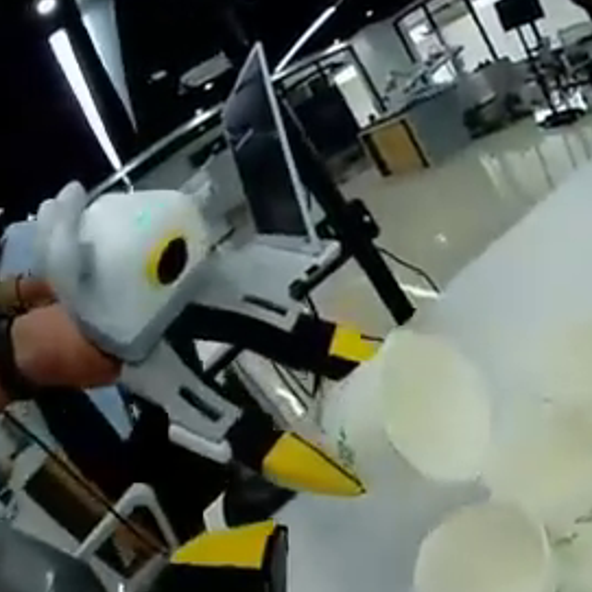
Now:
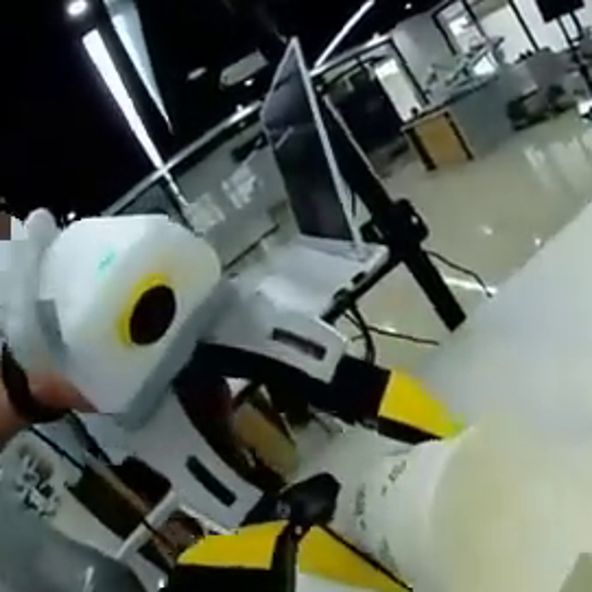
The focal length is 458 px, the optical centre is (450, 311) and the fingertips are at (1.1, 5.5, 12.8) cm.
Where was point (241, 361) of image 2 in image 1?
[218, 321]
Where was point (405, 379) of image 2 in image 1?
[347, 328]
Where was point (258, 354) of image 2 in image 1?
[234, 312]
